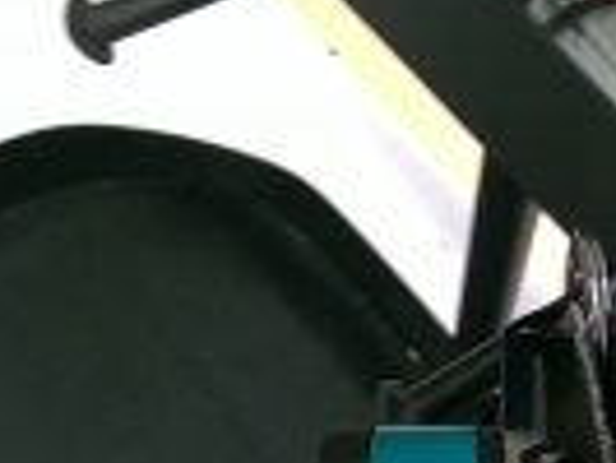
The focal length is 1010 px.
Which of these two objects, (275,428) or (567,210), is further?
(275,428)

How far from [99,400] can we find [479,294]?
15.0 centimetres

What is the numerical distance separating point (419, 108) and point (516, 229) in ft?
0.66

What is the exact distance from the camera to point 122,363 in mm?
312

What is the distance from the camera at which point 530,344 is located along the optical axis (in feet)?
0.34

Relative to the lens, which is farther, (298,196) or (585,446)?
(298,196)

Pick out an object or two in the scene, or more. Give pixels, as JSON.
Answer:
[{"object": "metal ring", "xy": [590, 280]}]

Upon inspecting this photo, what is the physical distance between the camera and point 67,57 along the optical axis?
0.38 metres

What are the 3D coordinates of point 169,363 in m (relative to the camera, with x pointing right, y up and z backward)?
(-0.040, -0.040, -0.312)

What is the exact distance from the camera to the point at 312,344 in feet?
1.03

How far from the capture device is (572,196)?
0.13 m

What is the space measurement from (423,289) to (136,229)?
0.09 metres

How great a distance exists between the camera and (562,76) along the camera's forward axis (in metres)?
0.12

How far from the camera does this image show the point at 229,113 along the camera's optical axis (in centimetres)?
36.4

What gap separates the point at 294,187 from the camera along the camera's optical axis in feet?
1.02

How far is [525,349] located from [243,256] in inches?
9.12

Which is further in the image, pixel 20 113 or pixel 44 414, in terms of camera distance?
pixel 20 113

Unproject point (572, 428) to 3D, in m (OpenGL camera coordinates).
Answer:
(0.023, -0.017, -0.085)
